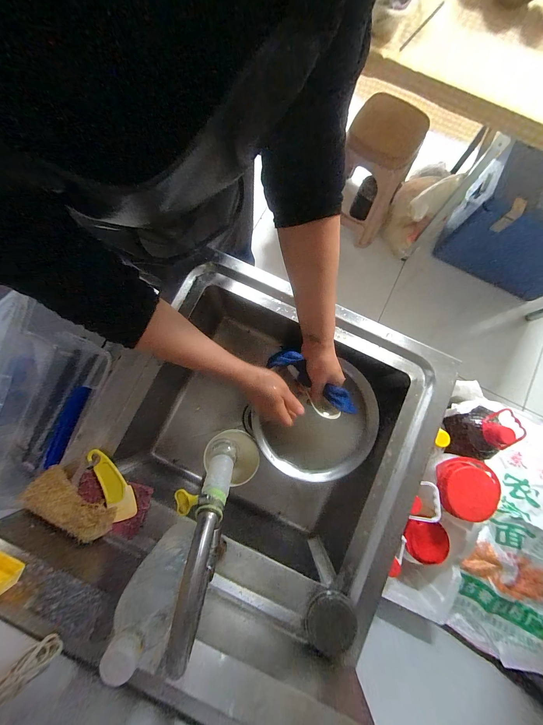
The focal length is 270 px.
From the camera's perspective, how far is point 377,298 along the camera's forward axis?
144.9 centimetres

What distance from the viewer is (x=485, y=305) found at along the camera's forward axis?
1414 mm

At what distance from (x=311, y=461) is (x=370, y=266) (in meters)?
1.181

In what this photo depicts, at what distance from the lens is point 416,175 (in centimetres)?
131.5

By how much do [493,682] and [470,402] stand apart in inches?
32.59

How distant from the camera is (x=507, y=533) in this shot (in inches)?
33.77

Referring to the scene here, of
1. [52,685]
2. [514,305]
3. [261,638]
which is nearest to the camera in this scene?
[52,685]

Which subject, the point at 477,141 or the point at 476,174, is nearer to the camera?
the point at 476,174

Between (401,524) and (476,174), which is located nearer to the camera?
(401,524)

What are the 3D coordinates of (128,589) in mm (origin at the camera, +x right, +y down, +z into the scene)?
(-170, 271, 318)

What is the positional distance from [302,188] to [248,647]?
0.685 m

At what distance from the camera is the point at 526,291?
1332 mm

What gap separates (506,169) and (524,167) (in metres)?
0.063

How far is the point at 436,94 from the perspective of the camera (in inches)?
29.84

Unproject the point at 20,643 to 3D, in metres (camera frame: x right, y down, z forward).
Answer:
(-0.329, 0.369, 0.350)

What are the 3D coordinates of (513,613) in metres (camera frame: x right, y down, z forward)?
(0.765, 0.792, 0.843)

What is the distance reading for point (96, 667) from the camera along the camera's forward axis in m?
0.315

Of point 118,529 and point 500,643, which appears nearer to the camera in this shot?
point 118,529

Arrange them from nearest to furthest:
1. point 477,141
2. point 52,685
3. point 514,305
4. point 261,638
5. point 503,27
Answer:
point 52,685
point 261,638
point 503,27
point 477,141
point 514,305

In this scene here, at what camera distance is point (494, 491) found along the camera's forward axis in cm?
68.1

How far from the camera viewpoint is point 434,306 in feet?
4.765

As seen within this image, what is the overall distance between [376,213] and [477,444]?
3.384 ft

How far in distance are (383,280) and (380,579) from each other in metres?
1.329
